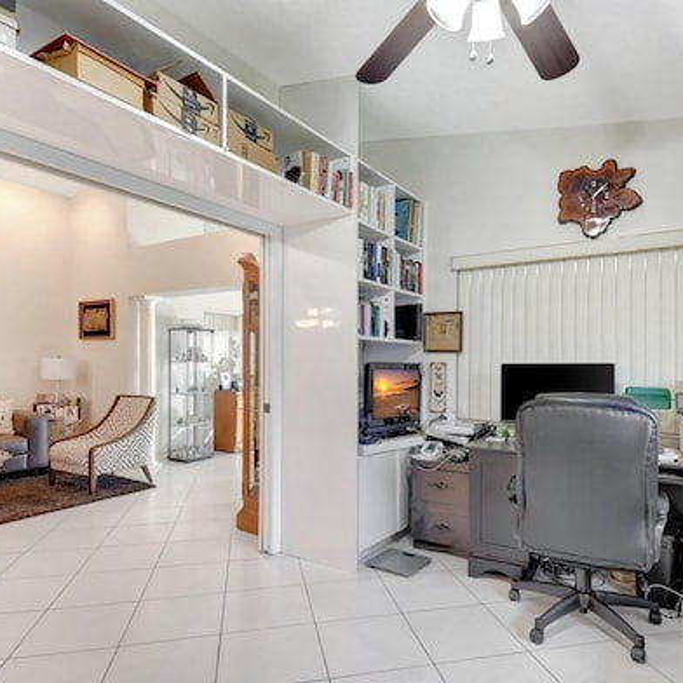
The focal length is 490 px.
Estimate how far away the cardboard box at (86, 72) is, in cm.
159.2
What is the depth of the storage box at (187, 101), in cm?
185.1
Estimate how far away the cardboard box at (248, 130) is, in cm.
222.9
